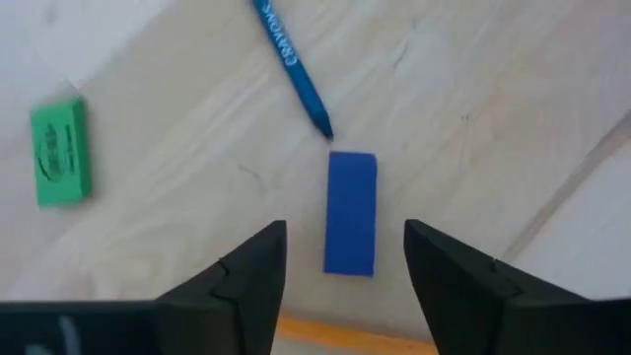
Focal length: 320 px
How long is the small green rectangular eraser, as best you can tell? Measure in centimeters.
I'd guess 4.3 centimeters.

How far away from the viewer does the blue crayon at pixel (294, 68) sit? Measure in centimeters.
Its depth is about 13.6 centimeters.

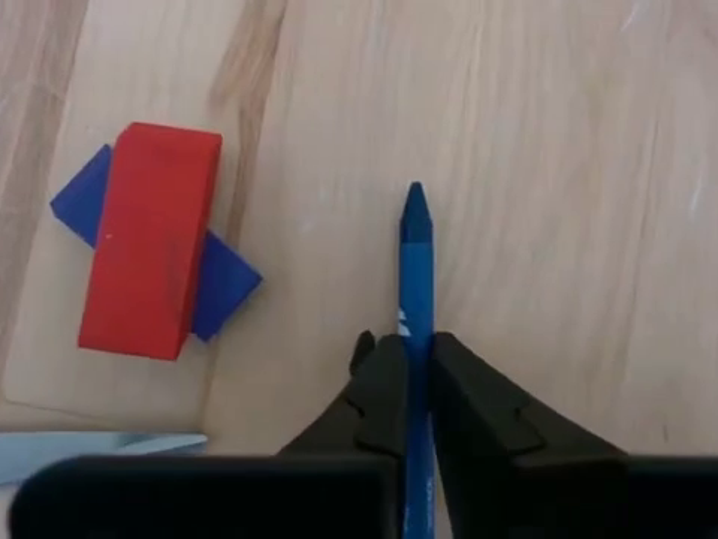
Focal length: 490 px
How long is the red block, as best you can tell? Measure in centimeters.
I'd guess 4.2 centimeters.

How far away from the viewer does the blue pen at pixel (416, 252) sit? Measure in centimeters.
Its depth is about 9.8 centimeters.

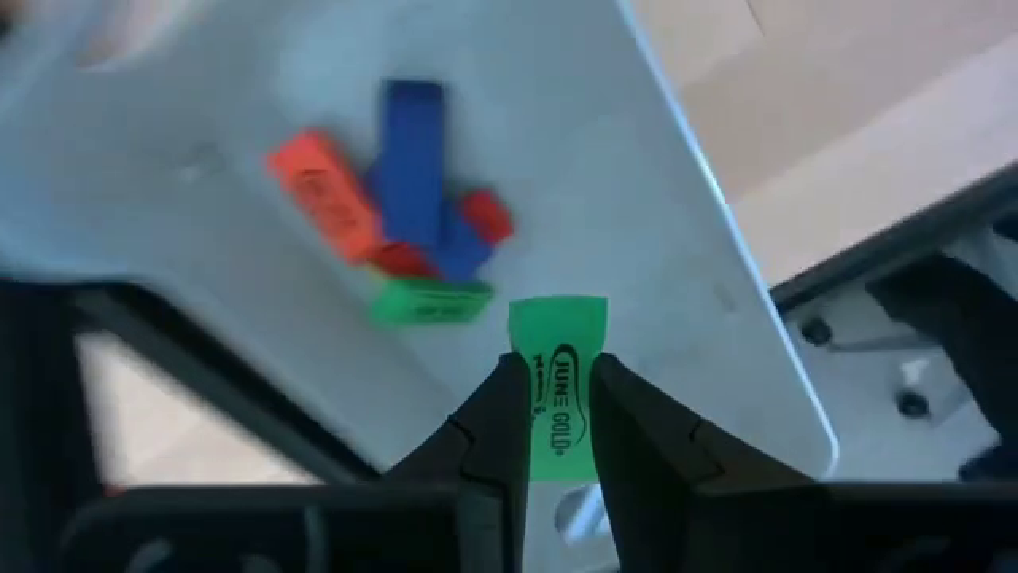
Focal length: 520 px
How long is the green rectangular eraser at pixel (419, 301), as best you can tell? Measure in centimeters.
I'd guess 4.3 centimeters.

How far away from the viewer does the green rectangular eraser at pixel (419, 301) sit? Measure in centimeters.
Its depth is about 18.9 centimeters.

